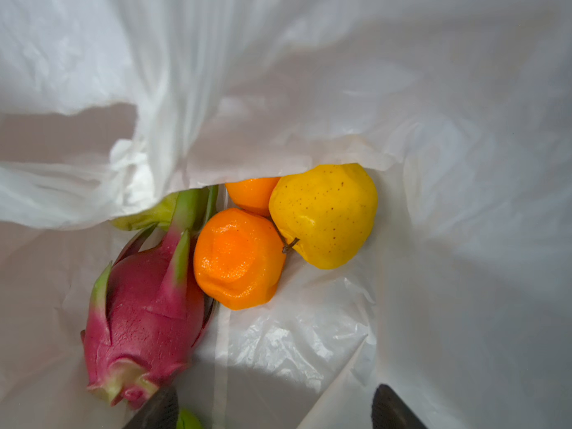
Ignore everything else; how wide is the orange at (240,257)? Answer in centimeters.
About 6.7 centimeters.
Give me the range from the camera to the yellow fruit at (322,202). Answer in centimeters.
The depth is 16.7 centimeters.
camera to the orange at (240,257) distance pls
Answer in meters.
That's 0.200 meters.
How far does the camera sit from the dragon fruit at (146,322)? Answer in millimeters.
Roughly 187 millimeters from the viewpoint.
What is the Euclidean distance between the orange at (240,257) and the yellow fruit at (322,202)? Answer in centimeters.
Roughly 7.1 centimeters.
